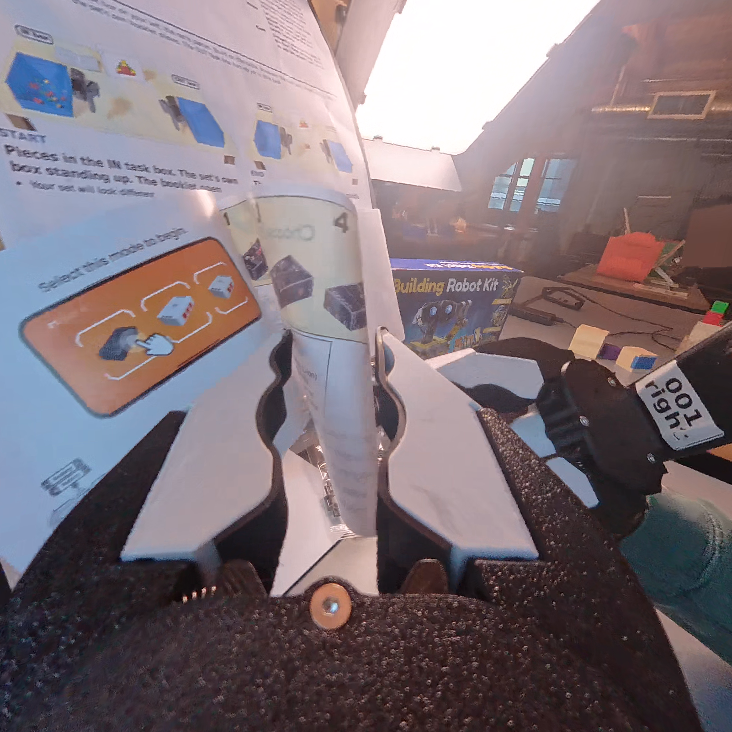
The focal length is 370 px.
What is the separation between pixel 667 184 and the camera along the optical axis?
4378 mm

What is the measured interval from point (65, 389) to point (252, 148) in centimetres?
20.7

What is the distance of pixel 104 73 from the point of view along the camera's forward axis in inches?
7.23

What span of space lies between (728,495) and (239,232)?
0.690 m

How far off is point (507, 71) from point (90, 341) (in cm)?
58.3

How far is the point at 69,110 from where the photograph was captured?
0.556 ft

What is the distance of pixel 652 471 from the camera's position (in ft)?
0.647

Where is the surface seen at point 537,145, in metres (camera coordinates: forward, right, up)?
(0.563, 0.243, 0.319)

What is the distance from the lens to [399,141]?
1.964ft

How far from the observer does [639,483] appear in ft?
0.620

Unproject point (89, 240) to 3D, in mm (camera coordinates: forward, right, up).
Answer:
(137, -109, 49)

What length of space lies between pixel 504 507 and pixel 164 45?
29.5 centimetres

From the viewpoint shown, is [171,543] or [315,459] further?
[315,459]

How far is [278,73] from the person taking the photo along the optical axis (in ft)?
0.927

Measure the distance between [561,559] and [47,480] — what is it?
0.496 ft

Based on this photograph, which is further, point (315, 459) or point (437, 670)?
point (315, 459)

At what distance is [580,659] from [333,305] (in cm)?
10.7

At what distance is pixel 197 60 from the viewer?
8.96 inches

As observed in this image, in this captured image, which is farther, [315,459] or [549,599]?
[315,459]

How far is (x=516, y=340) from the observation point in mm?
211

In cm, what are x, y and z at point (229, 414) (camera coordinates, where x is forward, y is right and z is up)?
(9.1, -3.5, -1.2)
